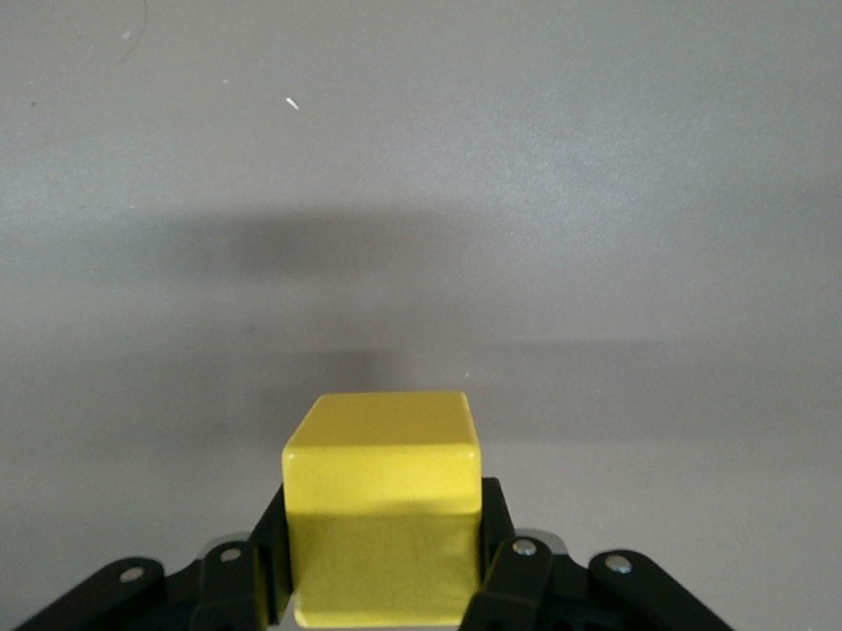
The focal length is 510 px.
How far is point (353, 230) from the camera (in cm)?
23.7
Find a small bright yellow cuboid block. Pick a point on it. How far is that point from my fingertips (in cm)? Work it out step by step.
Where the fingertips would meet: at (390, 502), depth ≈ 16.4 cm
Small bright yellow cuboid block: at (382, 467), depth ≈ 12.4 cm
Ahead = object depth - fingertip depth = 12.4 - 16.4 = -4.0 cm
Right of the fingertips ≈ 0.1 cm
Down from the fingertips ≈ -2.3 cm
Total distance = sqrt(ahead^2 + right^2 + down^2) = sqrt((-4.0)^2 + 0.1^2 + (-2.3)^2) = 4.6 cm
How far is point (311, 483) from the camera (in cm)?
12.5
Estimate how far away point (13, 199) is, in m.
0.24
